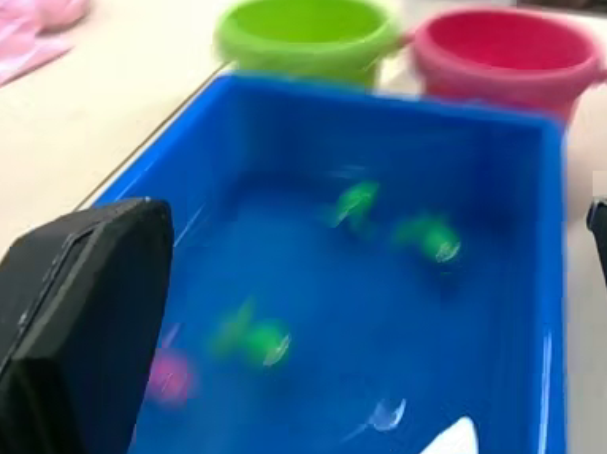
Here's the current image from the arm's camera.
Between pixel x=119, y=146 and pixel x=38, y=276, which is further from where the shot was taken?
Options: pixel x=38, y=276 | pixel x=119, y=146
pixel x=119, y=146

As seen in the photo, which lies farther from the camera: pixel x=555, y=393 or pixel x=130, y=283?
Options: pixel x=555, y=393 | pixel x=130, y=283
pixel x=555, y=393

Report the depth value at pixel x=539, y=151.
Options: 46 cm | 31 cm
31 cm

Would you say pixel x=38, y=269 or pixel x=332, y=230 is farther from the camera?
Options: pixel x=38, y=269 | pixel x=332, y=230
pixel x=332, y=230

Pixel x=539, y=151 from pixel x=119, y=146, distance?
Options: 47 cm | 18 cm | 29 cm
29 cm

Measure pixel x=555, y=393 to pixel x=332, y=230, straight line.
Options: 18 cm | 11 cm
18 cm

